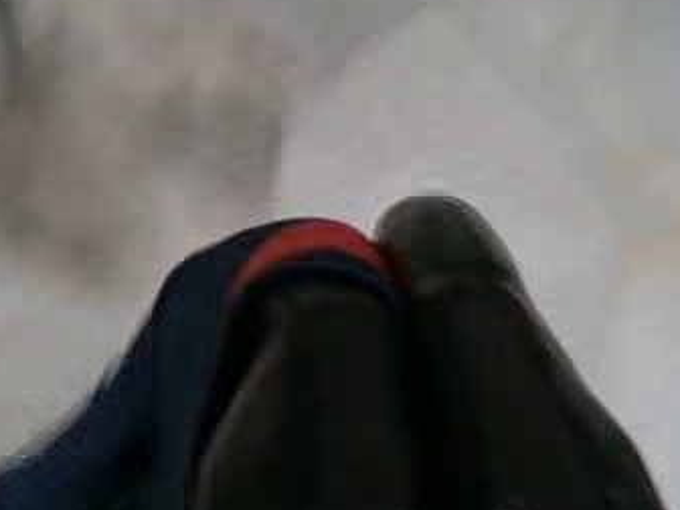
how far apart the spot at (x=363, y=90) and the spot at (x=302, y=67)
In metres, please. Format: JSON
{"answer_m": 0.064}
How far is the spot at (x=73, y=189) from me, looking through this camera, in metres? Format: JSON
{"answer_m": 0.761}
What's the range from the camera to the spot at (x=587, y=116), in metres? Format: JSON
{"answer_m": 0.816}
What's the length of the vector from the spot at (x=73, y=189) to the spot at (x=519, y=69), in metres? Format: JSON
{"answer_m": 0.448}
